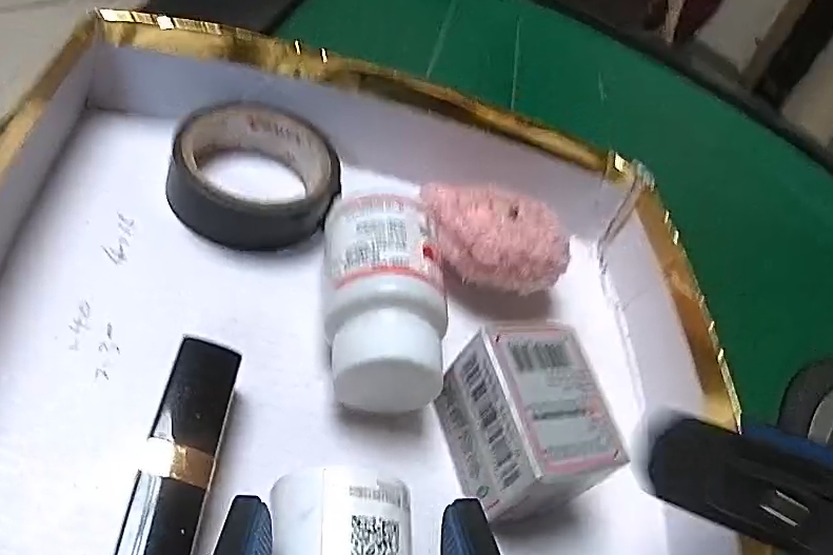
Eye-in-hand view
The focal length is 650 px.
If this photo were rotated 180 degrees, would the matt black tape roll end up left of centre? Format: JSON
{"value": "no"}
Would turning the camera right reduce the error in centring the matt black tape roll? Format: JSON
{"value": "no"}
Would the white bottle near (x=388, y=311) have a bigger row number than the matt black tape roll in an image array where row 0 is the top? Format: JSON
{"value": "yes"}
